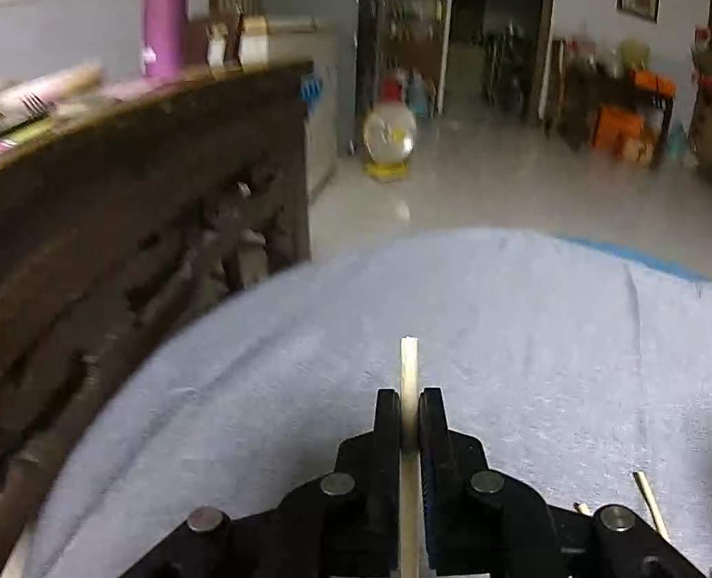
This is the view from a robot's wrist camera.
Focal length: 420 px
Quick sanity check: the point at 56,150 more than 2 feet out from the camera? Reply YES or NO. NO
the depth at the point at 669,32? Looks like 9.5 feet.
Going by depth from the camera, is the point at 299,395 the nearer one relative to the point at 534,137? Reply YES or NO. YES
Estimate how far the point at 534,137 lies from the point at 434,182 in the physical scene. approx 6.0 feet
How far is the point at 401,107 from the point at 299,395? approx 7.8 feet
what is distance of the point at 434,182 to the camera 7.8 feet or so.
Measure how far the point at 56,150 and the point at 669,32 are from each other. Best guess: 16.7 feet.
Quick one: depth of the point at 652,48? Looks like 10.1 feet.
